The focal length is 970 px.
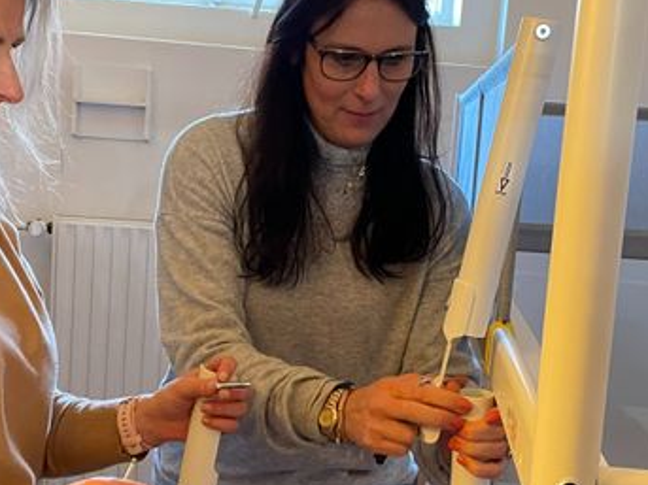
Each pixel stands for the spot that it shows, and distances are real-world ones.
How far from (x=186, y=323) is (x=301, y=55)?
33 cm

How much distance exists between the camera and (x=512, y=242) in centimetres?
114

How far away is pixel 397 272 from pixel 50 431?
1.40ft

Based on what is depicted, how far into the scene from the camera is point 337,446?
43.3 inches

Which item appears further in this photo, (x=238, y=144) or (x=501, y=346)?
(x=238, y=144)

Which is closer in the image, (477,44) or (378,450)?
(378,450)

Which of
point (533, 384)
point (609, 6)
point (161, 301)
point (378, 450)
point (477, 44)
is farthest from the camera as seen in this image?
point (477, 44)

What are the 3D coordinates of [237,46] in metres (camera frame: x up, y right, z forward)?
(0.50, -0.22, 2.44)

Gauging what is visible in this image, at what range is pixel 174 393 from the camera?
3.26 feet

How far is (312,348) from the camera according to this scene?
1.13m

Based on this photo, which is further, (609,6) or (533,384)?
(533,384)

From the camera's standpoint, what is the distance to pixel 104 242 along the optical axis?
2.28 metres

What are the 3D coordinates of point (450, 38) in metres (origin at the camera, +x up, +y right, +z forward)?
(0.53, 0.33, 2.52)

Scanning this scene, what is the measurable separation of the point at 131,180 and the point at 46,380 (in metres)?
1.46

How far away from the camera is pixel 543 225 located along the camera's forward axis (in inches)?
59.7

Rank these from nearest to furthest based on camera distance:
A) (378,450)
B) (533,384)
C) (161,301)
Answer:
(533,384) → (378,450) → (161,301)

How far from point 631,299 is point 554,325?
1.61m

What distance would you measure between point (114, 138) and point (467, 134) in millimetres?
1053

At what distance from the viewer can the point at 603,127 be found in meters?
0.55

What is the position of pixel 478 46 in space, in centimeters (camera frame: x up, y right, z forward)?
(51, 40, 251)

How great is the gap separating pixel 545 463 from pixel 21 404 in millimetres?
515

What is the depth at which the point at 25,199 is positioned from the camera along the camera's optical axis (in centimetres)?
234

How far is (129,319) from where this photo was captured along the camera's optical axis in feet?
7.57
